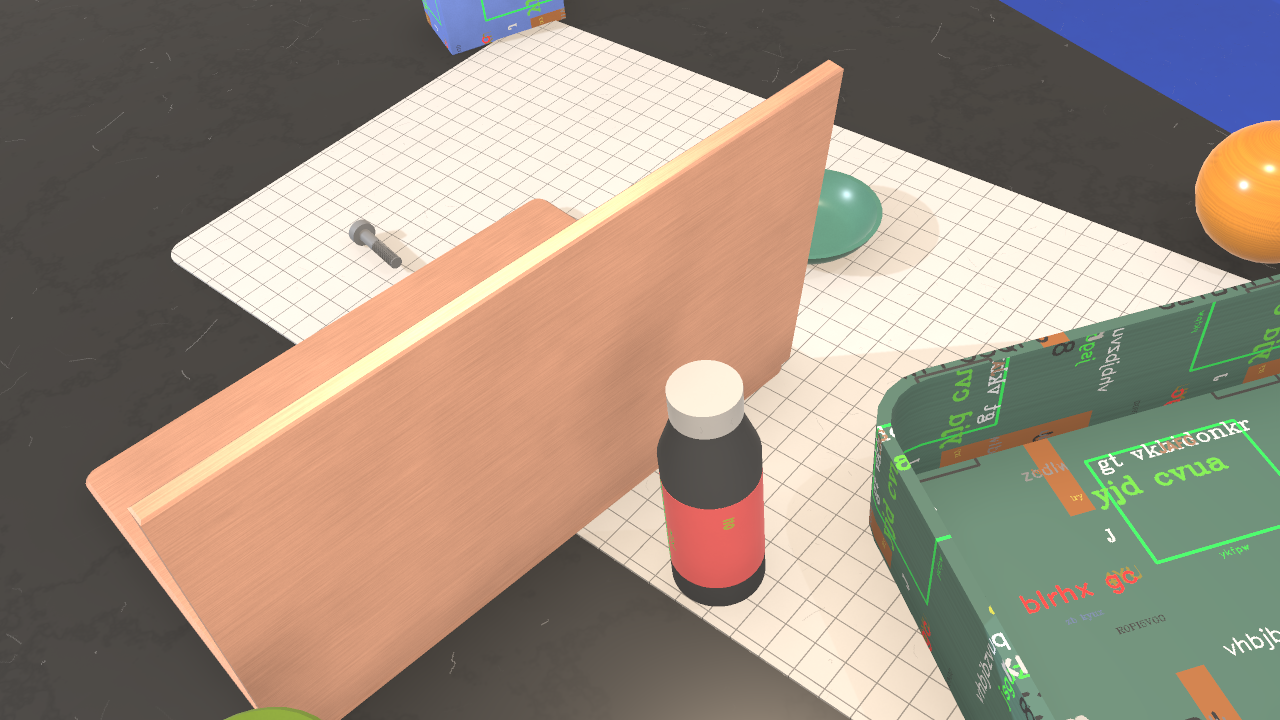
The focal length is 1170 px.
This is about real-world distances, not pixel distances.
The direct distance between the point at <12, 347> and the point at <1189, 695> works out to 64.7 cm.
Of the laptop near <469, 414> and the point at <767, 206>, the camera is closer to the laptop near <469, 414>.
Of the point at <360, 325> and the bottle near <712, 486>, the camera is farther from the point at <360, 325>.
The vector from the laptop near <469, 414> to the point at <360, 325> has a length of 25.5 cm.
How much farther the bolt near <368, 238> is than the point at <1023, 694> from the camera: 30.7 cm.
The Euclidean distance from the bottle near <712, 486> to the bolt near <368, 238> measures 34.0 cm.
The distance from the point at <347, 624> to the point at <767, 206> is 23.8 cm.
